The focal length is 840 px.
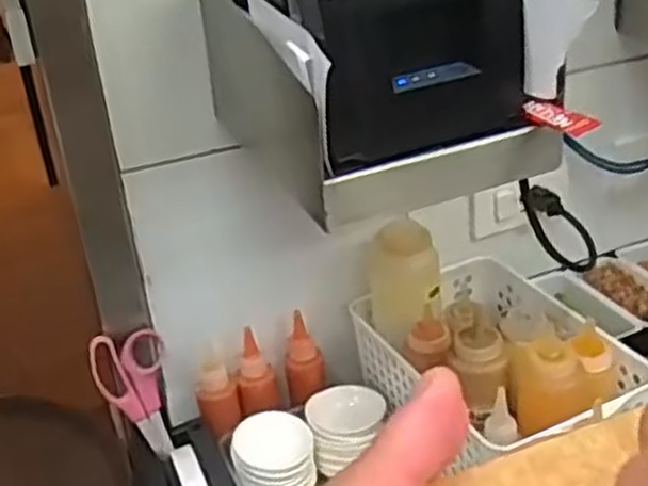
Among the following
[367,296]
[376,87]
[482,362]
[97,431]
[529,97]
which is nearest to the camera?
[376,87]

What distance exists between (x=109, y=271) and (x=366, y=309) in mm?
255

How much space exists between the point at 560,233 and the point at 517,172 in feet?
0.925

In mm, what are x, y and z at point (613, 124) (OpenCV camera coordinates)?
(317, -130, 905)

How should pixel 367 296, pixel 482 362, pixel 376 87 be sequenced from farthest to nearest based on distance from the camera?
pixel 367 296, pixel 482 362, pixel 376 87

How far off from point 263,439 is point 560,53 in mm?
451

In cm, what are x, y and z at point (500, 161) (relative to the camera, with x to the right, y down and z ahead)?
(12.5, -5.8, 58.7)

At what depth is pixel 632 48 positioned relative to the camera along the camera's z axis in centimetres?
85.4

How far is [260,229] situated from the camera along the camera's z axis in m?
0.822

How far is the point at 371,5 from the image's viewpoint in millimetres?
492

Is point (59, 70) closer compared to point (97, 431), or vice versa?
point (59, 70)

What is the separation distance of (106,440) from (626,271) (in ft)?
1.996

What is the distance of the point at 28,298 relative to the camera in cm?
219.4

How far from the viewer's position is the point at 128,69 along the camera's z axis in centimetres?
68.9

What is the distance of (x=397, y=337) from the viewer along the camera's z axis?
2.657 ft

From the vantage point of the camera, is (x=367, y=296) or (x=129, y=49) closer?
(x=129, y=49)

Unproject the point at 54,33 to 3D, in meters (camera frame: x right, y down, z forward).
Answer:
(-0.206, -0.160, 0.638)

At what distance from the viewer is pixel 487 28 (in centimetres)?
52.6

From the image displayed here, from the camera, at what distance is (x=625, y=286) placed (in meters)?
0.942

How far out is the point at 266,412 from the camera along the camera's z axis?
2.625ft

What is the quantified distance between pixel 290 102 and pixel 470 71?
11.9 centimetres

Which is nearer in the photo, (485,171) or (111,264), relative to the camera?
(485,171)

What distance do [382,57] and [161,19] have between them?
0.254m
